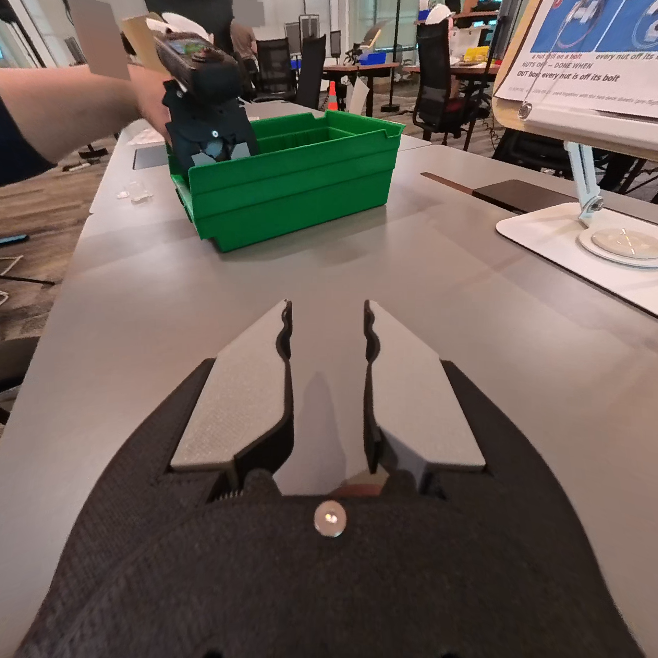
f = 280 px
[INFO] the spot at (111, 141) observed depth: 446.1cm
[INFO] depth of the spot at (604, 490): 15.1cm
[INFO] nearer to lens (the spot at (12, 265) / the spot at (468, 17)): The spot at (12, 265)
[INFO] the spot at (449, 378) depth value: 8.6cm
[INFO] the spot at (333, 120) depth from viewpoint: 48.5cm
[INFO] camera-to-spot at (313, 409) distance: 19.5cm
